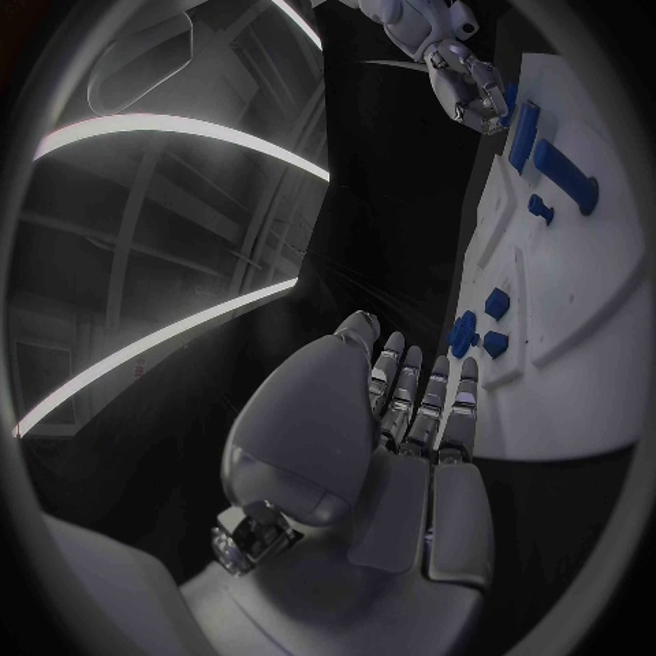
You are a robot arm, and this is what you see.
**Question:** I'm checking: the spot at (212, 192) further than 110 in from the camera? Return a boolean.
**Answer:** False

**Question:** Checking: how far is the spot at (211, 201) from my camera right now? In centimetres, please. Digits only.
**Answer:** 154.9

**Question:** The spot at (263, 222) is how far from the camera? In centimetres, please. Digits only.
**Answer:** 201.1

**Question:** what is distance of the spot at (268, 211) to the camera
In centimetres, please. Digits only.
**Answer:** 200.8

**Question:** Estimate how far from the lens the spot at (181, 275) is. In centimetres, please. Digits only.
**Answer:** 156.0

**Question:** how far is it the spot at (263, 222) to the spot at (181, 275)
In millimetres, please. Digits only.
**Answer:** 1050

